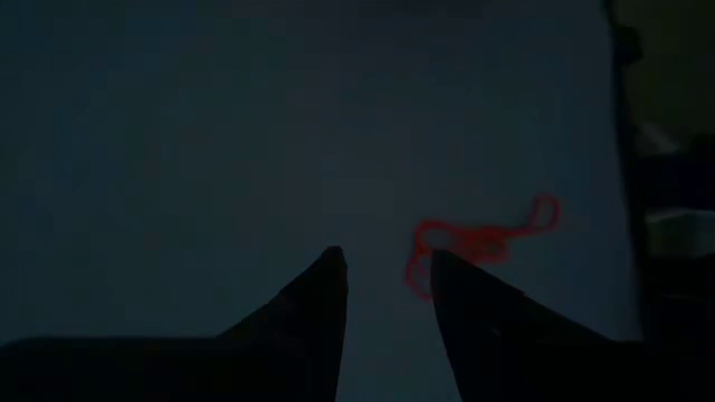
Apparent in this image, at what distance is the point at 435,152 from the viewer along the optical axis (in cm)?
27.8

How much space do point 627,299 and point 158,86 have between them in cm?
39.9

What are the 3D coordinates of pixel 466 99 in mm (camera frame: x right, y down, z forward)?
(85, -83, 288)

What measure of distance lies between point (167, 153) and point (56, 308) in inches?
4.44

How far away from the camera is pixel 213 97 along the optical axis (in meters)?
0.247

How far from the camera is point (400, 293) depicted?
261mm

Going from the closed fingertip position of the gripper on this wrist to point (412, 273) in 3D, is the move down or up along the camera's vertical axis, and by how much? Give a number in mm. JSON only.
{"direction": "down", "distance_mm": 31}

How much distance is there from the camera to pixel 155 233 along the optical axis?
230mm

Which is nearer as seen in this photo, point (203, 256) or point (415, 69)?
point (203, 256)

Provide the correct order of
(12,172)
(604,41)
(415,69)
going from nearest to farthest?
(12,172) < (415,69) < (604,41)

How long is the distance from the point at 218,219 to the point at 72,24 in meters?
0.157

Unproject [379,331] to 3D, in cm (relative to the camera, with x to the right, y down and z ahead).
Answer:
(1.3, 8.9, 25.5)

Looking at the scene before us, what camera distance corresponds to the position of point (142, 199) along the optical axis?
0.756 ft

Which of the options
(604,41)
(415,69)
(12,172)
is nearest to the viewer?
(12,172)

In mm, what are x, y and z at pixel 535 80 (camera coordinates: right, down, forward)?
(148, -105, 304)

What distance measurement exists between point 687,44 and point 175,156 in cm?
209.8

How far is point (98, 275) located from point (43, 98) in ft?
0.381

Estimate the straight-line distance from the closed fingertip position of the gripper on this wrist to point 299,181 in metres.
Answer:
0.157

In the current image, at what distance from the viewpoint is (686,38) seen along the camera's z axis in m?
1.532

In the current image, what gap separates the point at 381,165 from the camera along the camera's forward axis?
0.268m

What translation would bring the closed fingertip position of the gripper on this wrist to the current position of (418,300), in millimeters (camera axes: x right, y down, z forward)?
(32, 51, 154)

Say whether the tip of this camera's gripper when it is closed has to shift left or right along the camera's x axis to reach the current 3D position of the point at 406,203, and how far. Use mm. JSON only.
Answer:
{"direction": "right", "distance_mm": 24}

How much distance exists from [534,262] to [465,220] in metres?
0.068

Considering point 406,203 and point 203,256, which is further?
point 406,203

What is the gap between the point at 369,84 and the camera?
0.892 feet

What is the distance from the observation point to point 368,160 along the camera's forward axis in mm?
266

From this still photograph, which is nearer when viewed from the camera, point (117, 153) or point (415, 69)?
point (117, 153)
